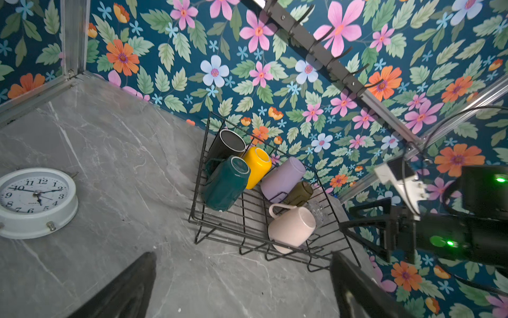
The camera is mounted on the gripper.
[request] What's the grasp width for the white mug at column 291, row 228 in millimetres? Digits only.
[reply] 110
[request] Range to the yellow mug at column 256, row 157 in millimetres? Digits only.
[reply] 478
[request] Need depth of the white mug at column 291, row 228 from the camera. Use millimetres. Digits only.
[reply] 413
